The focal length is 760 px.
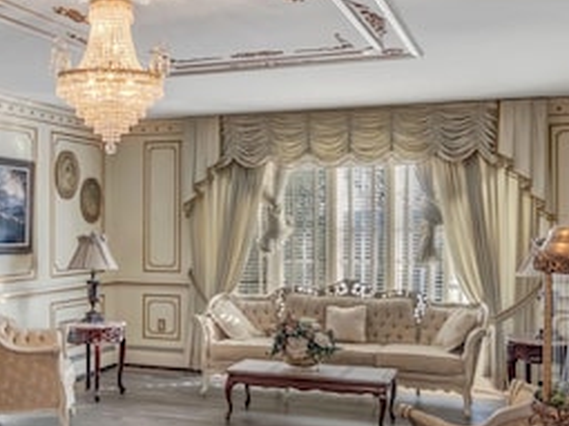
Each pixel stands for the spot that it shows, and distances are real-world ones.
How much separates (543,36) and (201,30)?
6.71 feet

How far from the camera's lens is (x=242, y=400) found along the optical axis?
6.87 meters

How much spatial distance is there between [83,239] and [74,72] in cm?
407

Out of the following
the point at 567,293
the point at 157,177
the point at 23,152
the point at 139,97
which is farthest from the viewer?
the point at 157,177

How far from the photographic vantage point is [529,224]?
721 centimetres

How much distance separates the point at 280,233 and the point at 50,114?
2.66 meters

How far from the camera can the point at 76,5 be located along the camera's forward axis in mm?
3894

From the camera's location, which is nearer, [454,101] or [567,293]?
[567,293]

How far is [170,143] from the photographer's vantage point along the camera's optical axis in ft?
27.3

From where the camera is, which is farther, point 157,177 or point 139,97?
point 157,177

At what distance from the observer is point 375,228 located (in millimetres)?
7874

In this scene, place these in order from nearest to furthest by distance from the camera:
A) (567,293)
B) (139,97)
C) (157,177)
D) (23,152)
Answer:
(139,97), (567,293), (23,152), (157,177)

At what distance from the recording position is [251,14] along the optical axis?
413cm

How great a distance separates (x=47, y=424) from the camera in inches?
235

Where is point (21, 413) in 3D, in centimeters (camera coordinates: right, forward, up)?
(-202, 571, -153)

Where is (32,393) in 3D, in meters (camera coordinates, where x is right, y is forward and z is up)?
(-1.86, 5.51, -1.33)

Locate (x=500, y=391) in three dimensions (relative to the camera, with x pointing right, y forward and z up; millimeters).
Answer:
(1951, 7281, -1622)

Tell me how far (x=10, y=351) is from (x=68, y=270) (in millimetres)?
2072

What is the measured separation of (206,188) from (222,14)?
417cm

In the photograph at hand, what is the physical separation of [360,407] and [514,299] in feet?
5.75

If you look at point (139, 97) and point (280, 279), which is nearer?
point (139, 97)

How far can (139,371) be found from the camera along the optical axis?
8.15 meters

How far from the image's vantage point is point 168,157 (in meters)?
8.32
